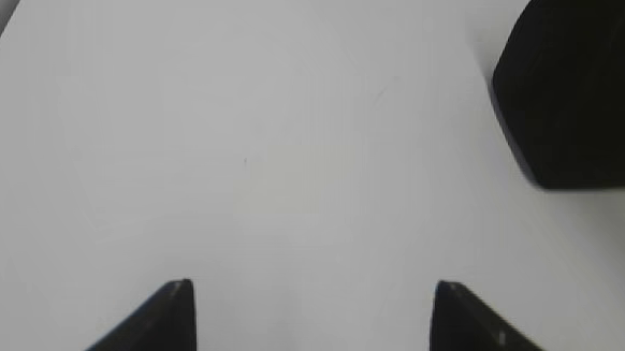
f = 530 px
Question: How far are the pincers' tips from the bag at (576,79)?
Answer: 14.1 inches

